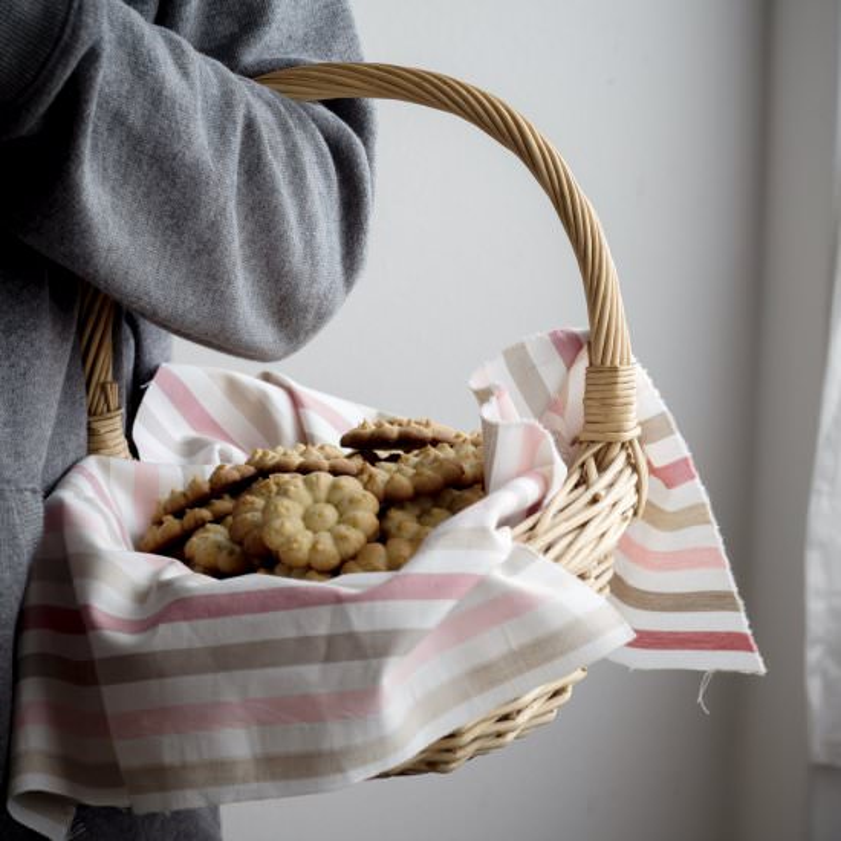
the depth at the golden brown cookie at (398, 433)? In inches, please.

About 34.8 inches

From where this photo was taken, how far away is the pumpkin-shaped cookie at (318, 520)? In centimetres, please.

About 79.3 centimetres

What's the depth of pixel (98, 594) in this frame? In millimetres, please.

About 775 millimetres

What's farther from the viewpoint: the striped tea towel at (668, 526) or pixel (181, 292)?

The striped tea towel at (668, 526)

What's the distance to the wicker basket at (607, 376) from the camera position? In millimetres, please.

About 868 millimetres

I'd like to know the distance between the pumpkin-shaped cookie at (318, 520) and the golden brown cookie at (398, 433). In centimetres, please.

About 10.8 centimetres

